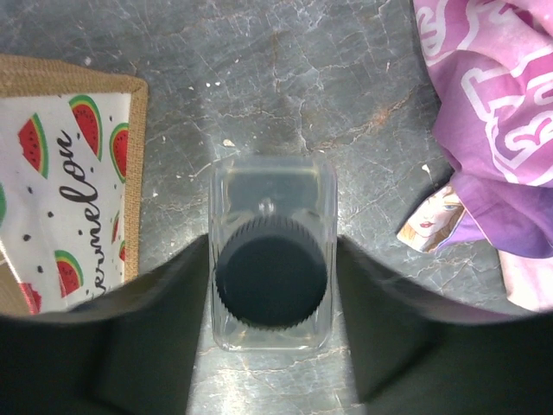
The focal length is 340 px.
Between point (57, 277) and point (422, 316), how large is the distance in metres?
0.172

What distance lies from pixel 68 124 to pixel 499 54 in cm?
25.3

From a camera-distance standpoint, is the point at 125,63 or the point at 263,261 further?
the point at 125,63

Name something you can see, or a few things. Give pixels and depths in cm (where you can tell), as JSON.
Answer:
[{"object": "pink-purple patterned cloth", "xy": [492, 130], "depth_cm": 20.5}, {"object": "clear dark-capped bottle", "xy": [272, 207]}]

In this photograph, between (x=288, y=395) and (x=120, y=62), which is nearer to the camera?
(x=120, y=62)

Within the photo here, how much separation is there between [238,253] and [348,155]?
0.613 feet

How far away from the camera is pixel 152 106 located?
10.43 inches

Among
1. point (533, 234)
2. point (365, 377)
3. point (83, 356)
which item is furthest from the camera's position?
point (533, 234)

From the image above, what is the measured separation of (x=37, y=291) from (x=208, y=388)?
0.247 metres

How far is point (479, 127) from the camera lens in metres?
0.199

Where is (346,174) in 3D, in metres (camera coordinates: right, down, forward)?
(0.057, -0.028, 0.277)

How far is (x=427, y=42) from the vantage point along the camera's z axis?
22.7 centimetres

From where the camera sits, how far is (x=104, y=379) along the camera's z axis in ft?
0.198

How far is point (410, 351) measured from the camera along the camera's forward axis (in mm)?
64

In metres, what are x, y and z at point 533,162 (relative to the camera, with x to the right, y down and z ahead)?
(0.160, -0.029, 0.207)

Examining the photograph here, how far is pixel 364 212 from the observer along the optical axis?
11.24 inches

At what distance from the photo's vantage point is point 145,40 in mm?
251

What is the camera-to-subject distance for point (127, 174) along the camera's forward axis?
0.896ft
